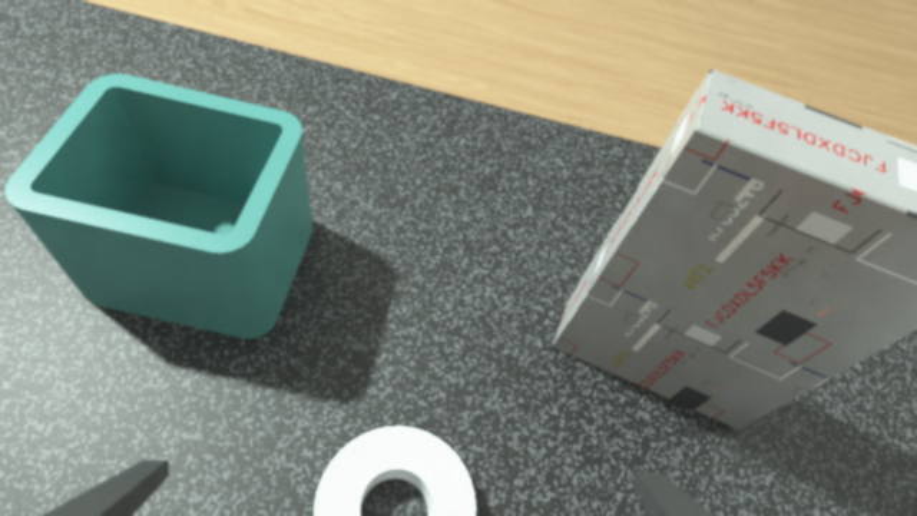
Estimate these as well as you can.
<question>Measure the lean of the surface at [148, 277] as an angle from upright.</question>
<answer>about 0°</answer>
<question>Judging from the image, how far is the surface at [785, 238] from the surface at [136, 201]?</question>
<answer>about 12.7 inches</answer>
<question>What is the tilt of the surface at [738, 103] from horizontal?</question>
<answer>about 0°</answer>
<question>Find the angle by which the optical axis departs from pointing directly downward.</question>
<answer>about 35°</answer>
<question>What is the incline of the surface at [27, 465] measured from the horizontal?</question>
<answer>about 0°</answer>
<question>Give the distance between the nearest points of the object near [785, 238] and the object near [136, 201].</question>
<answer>about 6.0 inches</answer>
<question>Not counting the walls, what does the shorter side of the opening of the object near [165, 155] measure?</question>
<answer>about 2.7 inches</answer>
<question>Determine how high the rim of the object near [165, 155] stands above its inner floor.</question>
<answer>about 2.9 inches</answer>
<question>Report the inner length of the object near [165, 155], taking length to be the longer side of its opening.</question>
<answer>about 3.4 inches</answer>
